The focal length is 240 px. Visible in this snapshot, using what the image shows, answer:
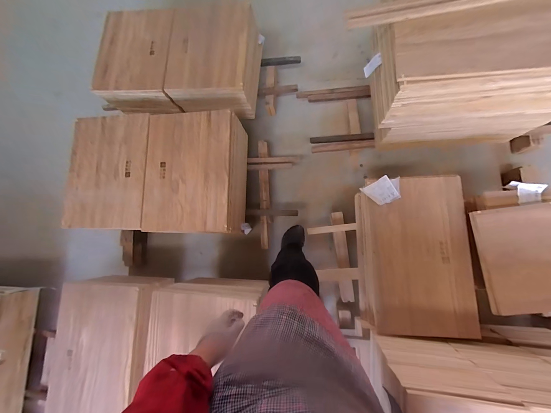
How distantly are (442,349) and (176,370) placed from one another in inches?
28.60

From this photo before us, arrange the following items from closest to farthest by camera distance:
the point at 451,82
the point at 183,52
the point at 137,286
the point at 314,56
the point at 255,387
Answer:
1. the point at 255,387
2. the point at 451,82
3. the point at 137,286
4. the point at 183,52
5. the point at 314,56

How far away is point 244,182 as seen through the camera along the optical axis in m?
1.101

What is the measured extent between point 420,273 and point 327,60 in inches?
46.95

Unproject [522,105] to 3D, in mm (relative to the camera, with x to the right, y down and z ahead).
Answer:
(760, -311, 730)

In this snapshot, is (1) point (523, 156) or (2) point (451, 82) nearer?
(2) point (451, 82)

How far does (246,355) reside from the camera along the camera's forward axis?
427 millimetres

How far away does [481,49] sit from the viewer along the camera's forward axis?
1.954ft

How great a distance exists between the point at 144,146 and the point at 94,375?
0.879 m

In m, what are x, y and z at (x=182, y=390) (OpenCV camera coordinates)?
(-0.130, 0.256, 0.331)

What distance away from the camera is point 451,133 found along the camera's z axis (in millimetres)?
885

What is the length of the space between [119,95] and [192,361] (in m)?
1.118

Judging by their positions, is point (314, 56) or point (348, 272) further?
point (314, 56)

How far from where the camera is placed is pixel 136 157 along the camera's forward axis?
0.949 m

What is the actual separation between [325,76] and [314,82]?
0.230ft

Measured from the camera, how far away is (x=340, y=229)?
1065 millimetres

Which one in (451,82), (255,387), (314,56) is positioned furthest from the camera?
(314,56)

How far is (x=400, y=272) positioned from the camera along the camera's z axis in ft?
2.547

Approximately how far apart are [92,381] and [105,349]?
11.8 centimetres

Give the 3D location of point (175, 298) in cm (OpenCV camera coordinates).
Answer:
(-31.7, 29.3, 75.7)

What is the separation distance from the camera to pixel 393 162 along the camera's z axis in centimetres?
120.2

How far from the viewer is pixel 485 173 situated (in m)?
1.123
